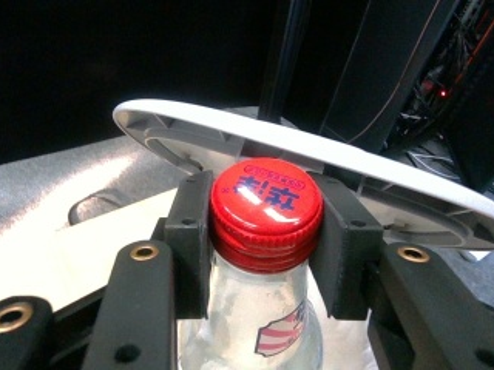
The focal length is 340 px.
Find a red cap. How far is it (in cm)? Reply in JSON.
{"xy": [263, 188], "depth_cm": 9.0}
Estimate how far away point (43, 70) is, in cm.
110.1
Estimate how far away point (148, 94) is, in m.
1.368
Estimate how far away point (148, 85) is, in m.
1.338
